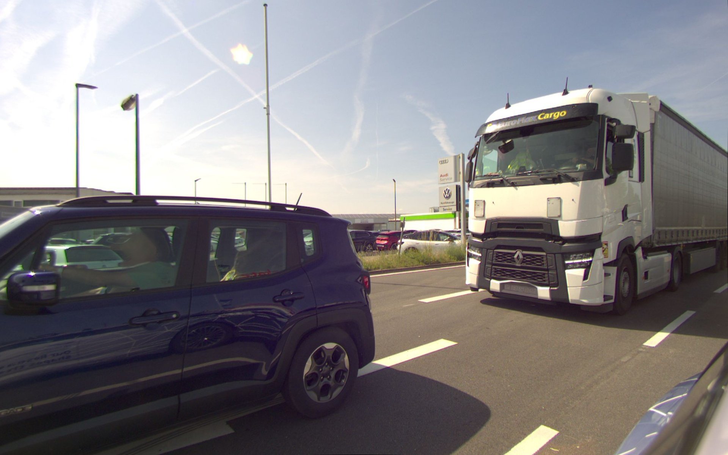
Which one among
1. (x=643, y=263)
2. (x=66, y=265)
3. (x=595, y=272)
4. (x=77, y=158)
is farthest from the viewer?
(x=77, y=158)

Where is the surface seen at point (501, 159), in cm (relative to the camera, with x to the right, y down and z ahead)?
(314, -136, 828)

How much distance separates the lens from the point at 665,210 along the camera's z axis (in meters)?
7.62

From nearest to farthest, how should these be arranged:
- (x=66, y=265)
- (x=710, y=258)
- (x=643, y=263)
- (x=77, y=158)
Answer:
(x=66, y=265) → (x=643, y=263) → (x=710, y=258) → (x=77, y=158)

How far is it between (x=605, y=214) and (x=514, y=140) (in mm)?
2818

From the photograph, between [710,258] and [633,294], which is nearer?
[633,294]

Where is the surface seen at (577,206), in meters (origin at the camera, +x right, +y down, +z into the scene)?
(3.39, -0.25, 5.84)

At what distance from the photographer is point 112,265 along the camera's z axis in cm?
237

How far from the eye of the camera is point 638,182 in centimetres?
672

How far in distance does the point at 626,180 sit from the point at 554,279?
2.04 m

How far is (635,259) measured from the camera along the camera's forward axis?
683 cm

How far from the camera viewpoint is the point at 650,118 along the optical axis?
7.04 m

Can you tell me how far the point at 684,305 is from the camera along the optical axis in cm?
699

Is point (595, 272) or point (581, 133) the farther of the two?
point (581, 133)

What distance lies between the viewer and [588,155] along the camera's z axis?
657 cm

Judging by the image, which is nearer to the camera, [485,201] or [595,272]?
[595,272]

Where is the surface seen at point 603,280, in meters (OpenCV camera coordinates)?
(3.97, 0.90, 6.12)

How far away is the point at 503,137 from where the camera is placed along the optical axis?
7.27 meters

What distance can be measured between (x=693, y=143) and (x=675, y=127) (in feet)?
5.61

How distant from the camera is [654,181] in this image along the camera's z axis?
24.1ft

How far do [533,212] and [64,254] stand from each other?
6.28 m

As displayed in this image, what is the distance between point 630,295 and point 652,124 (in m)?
3.21

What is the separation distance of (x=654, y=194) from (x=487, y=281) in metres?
3.73
